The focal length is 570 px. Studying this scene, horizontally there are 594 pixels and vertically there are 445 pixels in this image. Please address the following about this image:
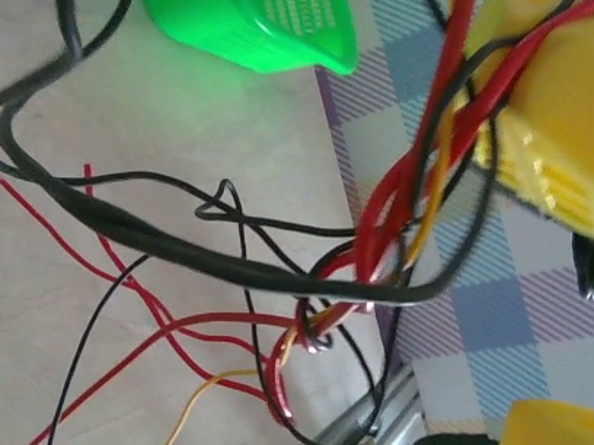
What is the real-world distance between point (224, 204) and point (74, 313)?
183 mm

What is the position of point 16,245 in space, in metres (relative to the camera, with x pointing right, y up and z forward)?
(-0.151, -0.012, 0.293)

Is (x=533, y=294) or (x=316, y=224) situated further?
(x=533, y=294)

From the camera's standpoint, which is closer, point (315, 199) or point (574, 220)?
point (574, 220)

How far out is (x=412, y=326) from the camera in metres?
0.820

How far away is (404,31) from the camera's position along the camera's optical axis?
0.802m

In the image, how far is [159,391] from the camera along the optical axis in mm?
363

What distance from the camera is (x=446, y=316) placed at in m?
0.801

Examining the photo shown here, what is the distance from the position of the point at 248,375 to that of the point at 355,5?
0.585 meters

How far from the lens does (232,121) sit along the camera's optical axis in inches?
21.06

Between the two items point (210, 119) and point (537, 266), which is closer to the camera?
point (210, 119)

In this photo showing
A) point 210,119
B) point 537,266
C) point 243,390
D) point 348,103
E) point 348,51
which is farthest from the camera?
point 348,103

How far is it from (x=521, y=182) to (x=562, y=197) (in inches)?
0.45

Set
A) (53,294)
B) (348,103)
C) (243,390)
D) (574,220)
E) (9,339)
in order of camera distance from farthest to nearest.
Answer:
(348,103), (243,390), (53,294), (9,339), (574,220)

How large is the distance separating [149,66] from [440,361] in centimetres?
57.5

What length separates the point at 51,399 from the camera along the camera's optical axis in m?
0.290

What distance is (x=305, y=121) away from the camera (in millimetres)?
696

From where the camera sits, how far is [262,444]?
45.3 cm

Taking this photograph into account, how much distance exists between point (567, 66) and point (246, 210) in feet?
1.425

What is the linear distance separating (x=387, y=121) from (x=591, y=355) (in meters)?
0.391

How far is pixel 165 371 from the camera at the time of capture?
1.225 feet

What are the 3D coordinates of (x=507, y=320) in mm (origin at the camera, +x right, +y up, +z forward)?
(269, -127, 770)

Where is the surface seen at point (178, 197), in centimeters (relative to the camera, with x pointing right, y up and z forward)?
(-9.2, 2.0, 43.3)
